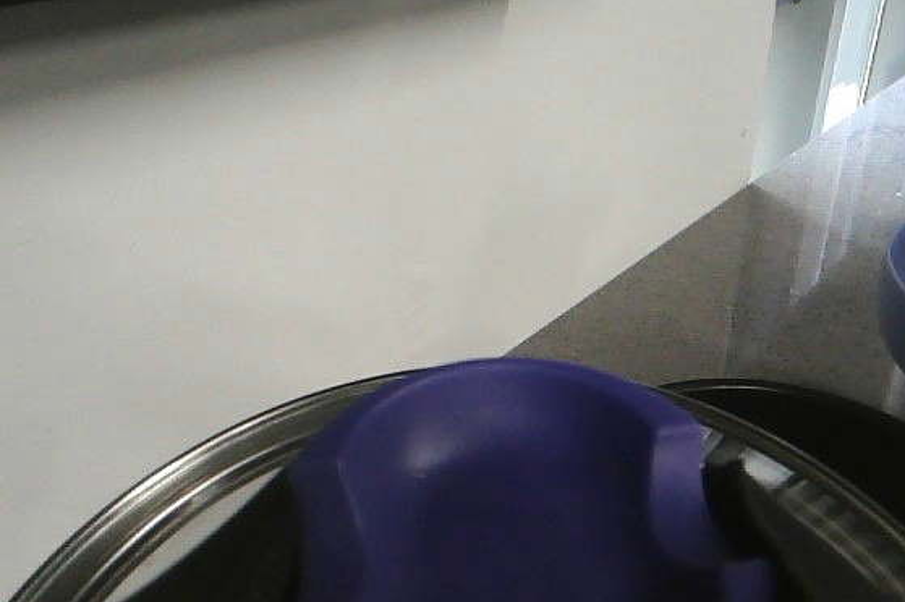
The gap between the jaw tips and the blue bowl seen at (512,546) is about 0.016 m.
